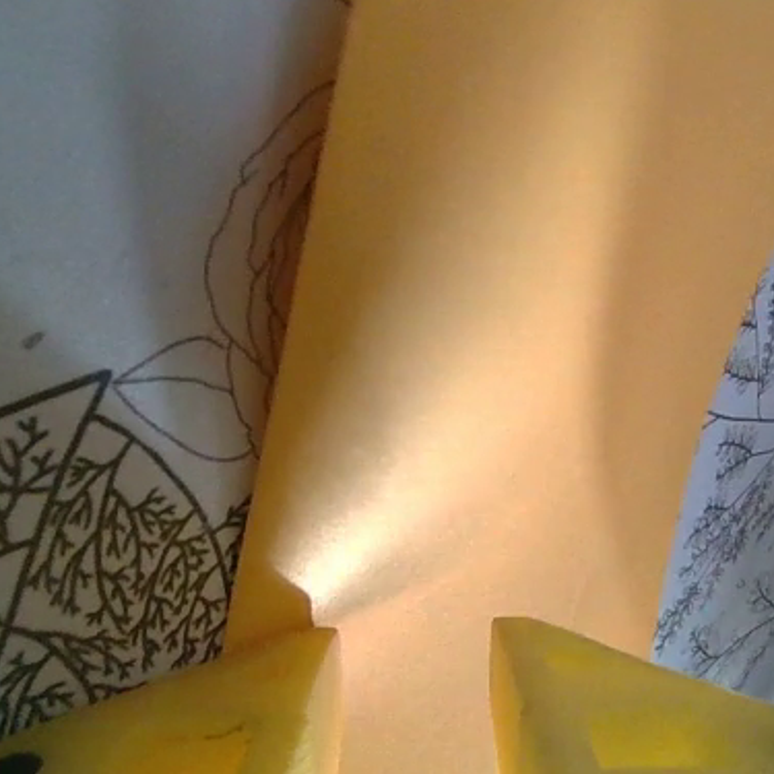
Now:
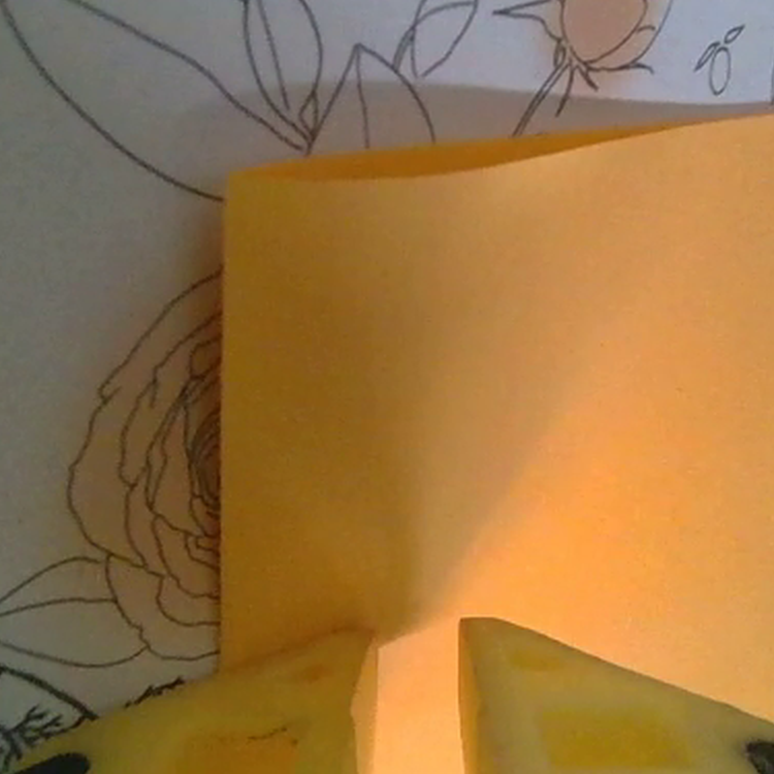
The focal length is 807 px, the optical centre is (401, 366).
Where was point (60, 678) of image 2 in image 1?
[180, 463]
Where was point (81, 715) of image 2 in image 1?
[192, 508]
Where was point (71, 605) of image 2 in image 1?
[195, 387]
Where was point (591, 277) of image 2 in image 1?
[639, 158]
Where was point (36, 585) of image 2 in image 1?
[170, 356]
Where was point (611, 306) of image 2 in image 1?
[654, 192]
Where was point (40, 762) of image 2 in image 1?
on the gripper
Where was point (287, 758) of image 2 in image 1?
on the gripper
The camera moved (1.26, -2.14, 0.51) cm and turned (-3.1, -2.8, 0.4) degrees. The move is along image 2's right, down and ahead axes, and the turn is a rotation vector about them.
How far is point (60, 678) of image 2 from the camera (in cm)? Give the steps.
Same point in image 1: (180, 463)
Lens distortion: small
With the camera's turn undone = (180, 463) rotated by (3.1, 2.8, -0.4) degrees = (223, 419)
Disparity in y = 419 - 678 = -259 px
Pixels from centre = 419 - 366 = 53 px
Depth = (focal length × move down - pixels from centre × move ahead) / disparity = (807 × (-2.14) - 53 × 0.51) / (-259) = (-1726.98 - 27.03) / (-259) = -1754.01 / (-259) = 6.8 cm
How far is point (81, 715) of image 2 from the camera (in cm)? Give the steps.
Same point in image 1: (192, 508)
Lens distortion: small
With the camera's turn undone = (192, 508) rotated by (3.1, 2.8, -0.4) degrees = (236, 463)
Disparity in y = 463 - 715 = -252 px
Pixels from centre = 463 - 366 = 97 px
Depth = (focal length × move down - pixels from centre × move ahead) / disparity = (807 × (-2.14) - 97 × 0.51) / (-252) = (-1726.98 - 49.47) / (-252) = -1776.45 / (-252) = 7.0 cm
